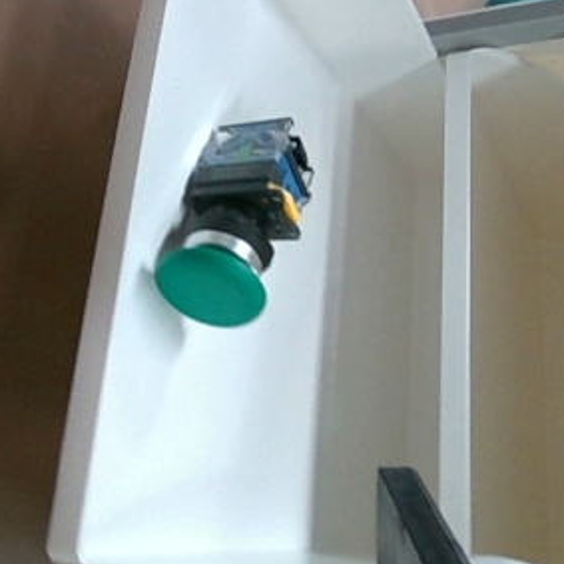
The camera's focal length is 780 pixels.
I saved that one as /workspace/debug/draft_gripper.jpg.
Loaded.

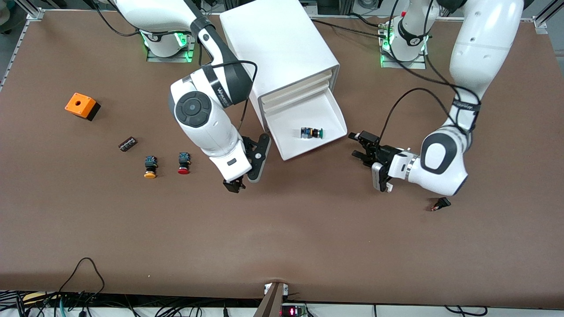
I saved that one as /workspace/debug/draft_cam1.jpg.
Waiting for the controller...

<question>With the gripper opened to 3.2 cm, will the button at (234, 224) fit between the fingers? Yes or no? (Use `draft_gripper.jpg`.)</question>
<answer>No.</answer>
